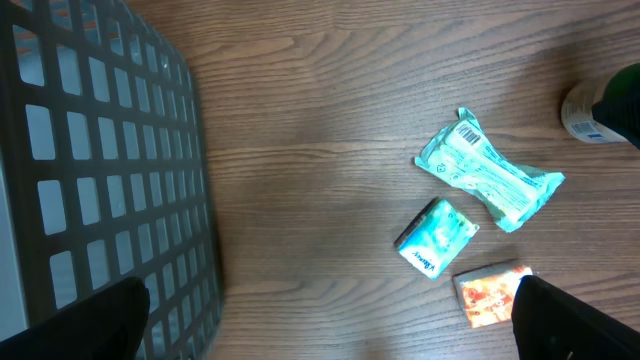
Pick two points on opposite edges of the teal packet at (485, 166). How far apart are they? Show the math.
Real size ≈ 12.4 cm
Opposite edges: (439, 132), (540, 207)
Size in pixels = √((540 − 439)² + (207 − 132)²) = 126 px
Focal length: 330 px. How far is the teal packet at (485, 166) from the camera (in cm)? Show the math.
Depth = focal length × real size / size in pixels = 330 × 12.4 / 126 = 32.5 cm
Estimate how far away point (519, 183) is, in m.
0.318
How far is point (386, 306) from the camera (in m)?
0.380
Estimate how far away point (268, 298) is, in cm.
39.6
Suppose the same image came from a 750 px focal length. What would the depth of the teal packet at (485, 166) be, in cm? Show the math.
Depth = focal length × real size / size in pixels = 750 × 12.4 / 126 = 73.8 cm
